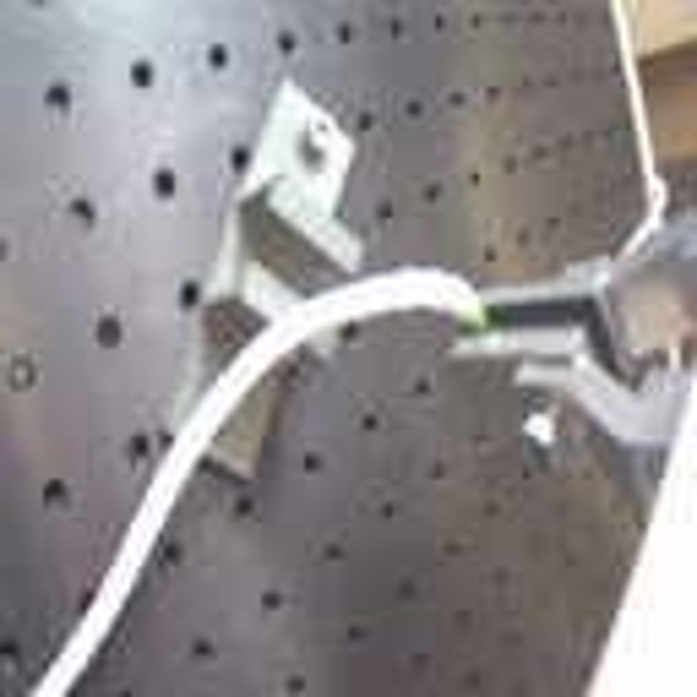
Is it the case that the fixture at pixel 274,258 lies farther from the camera than the spot at pixel 650,209?
Answer: no
i need the depth for the spot at pixel 389,645
Answer: 0.187 m
Is the spot at pixel 334,367 further away from the camera than the spot at pixel 51,498?
Answer: yes
The spot at pixel 400,313 and the spot at pixel 242,264: which is further from the camera?
Answer: the spot at pixel 400,313
How far is the spot at pixel 264,215 from where the picture was taken?
Answer: 0.139 m
So how far is the fixture at pixel 274,258 from the spot at pixel 400,313?
Answer: 0.051 m
